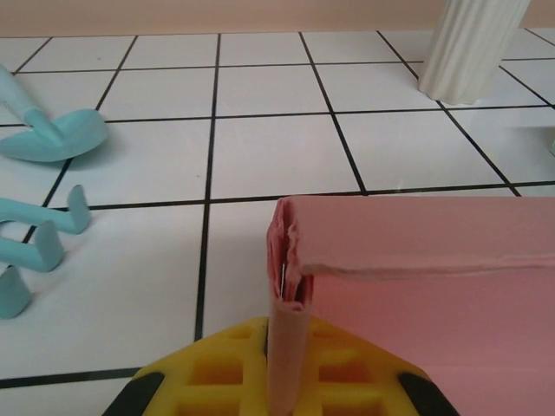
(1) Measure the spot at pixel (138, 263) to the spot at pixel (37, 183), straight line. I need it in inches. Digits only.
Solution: 4.1
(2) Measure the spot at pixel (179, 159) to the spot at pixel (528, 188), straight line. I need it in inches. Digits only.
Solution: 9.3
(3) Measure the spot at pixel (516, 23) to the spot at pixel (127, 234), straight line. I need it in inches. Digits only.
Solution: 12.5
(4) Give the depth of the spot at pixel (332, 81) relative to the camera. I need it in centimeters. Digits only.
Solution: 33.2
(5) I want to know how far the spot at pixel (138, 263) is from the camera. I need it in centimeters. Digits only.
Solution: 18.0
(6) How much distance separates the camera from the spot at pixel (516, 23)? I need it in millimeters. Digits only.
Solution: 260
